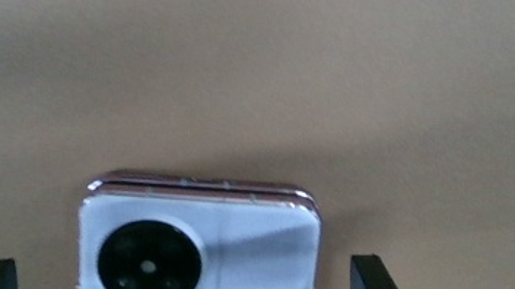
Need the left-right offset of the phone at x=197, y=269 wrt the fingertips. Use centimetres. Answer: Right 0.4 centimetres
